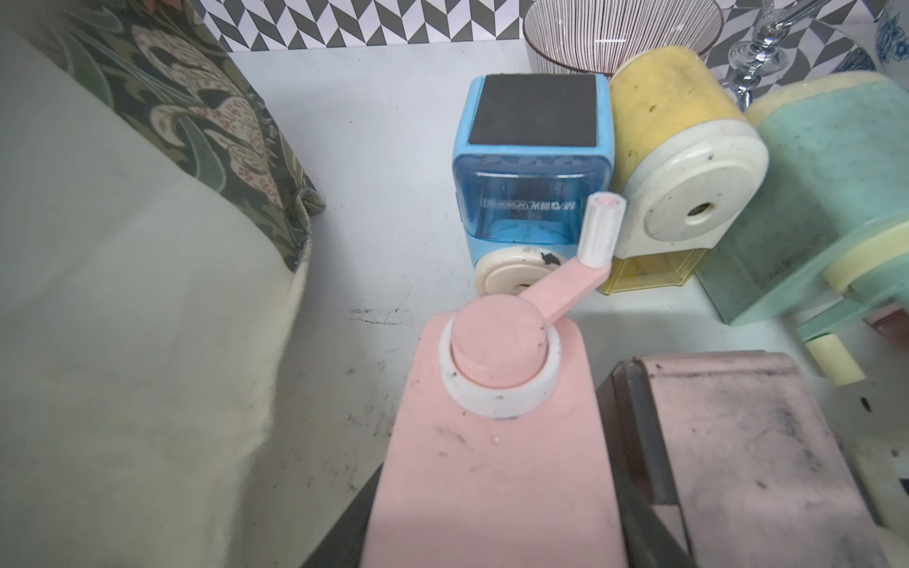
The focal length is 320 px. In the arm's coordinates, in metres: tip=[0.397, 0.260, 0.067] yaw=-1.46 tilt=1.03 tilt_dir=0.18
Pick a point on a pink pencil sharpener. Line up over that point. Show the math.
Pink pencil sharpener: pixel (492, 443)
Where the gripper would land: (478, 472)
Error right in the picture: about 0.005 m
Error up in the picture: about 0.002 m
Picture right, in the arm's axes = (cos(yaw), sin(yaw)) = (cos(-1.46), sin(-1.46)) = (0.111, -0.994)
Picture up, in the arm's axes = (-sin(yaw), cos(yaw)) = (0.994, 0.111)
Move = error right * picture right + error up * picture up = 0.005 * (0.111, -0.994) + 0.002 * (0.994, 0.111) = (0.003, -0.005) m
Target = tip + move = (0.397, 0.260) + (0.003, -0.005) = (0.400, 0.255) m
Length of the move = sqrt(0.003^2 + (-0.005)^2) = 0.006 m
Lined up before the move (within 0.02 m)? 0.006 < 0.02, so yes
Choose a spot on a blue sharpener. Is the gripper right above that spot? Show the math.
Blue sharpener: pixel (530, 162)
Where the gripper would land: (478, 472)
Error right in the picture: about 0.022 m
Error up in the picture: about 0.088 m
Picture right, in the arm's axes = (cos(yaw), sin(yaw)) = (cos(-1.46), sin(-1.46)) = (0.111, -0.994)
Picture up, in the arm's axes = (-sin(yaw), cos(yaw)) = (0.994, 0.111)
Move = error right * picture right + error up * picture up = 0.022 * (0.111, -0.994) + 0.088 * (0.994, 0.111) = (0.090, -0.012) m
Target = tip + move = (0.397, 0.260) + (0.090, -0.012) = (0.487, 0.248) m
Length of the move = sqrt(0.090^2 + (-0.012)^2) = 0.091 m
Lined up (within 0.02 m)? 0.091 >= 0.02, so no
